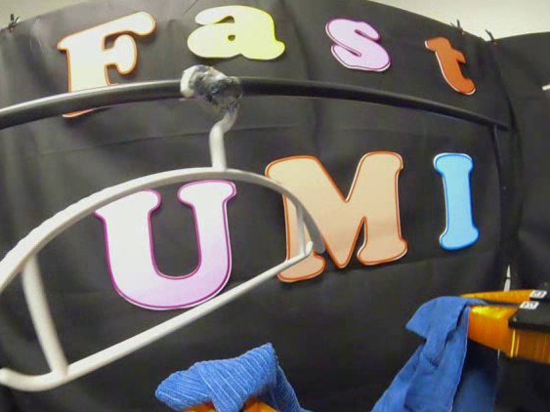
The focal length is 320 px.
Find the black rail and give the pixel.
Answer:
[43, 107]

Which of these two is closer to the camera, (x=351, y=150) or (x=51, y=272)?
(x=51, y=272)

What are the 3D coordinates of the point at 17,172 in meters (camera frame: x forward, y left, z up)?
(0.499, 0.537, 0.112)

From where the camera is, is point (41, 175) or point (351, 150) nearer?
point (41, 175)

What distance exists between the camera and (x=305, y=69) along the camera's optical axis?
25.51 inches

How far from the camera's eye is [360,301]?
694mm

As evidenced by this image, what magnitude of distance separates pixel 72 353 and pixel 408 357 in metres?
0.811

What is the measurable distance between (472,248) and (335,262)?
1.298 ft

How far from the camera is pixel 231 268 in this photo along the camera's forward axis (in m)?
0.645

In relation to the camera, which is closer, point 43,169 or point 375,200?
point 43,169

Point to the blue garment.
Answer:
[385, 405]

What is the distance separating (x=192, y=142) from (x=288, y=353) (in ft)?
1.900

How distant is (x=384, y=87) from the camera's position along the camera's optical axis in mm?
717

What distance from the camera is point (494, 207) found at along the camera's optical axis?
0.705 m

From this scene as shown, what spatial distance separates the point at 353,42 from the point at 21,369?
48.99 inches

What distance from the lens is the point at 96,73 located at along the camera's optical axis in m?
0.532

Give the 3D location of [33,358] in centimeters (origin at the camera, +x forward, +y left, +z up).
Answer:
(46.7, 54.2, -37.5)

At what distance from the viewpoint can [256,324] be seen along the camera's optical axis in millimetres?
619

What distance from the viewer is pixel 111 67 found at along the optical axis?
21.87 inches

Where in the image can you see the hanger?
(111, 278)
